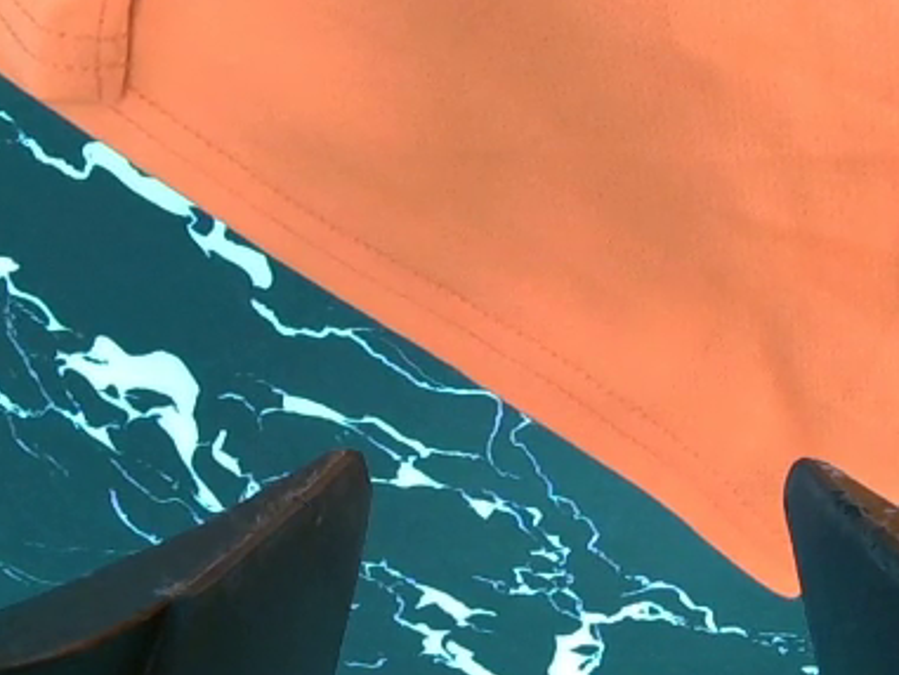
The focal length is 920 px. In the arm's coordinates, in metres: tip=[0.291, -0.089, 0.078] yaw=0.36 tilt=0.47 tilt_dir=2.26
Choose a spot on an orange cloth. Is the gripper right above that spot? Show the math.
Orange cloth: pixel (744, 121)
Spot straight below the gripper: (626, 335)
Offset right in the picture ≈ 0.022 m
Offset up in the picture ≈ 0.048 m
Picture right, in the arm's axes = (cos(yaw), sin(yaw)) = (cos(0.36), sin(0.36)) = (0.936, 0.352)
Picture up, in the arm's axes = (-sin(yaw), cos(yaw)) = (-0.352, 0.936)
Move = offset right × picture right + offset up × picture up = 0.022 × (0.936, 0.352) + 0.048 × (-0.352, 0.936) = (0.004, 0.053) m
Goal = tip + move = (0.291, -0.089) + (0.004, 0.053) = (0.295, -0.036) m
Length of the move = √(0.004² + 0.053²) = 0.053 m
Lined up (within 0.02 m)? 0.053 ≥ 0.02, so no
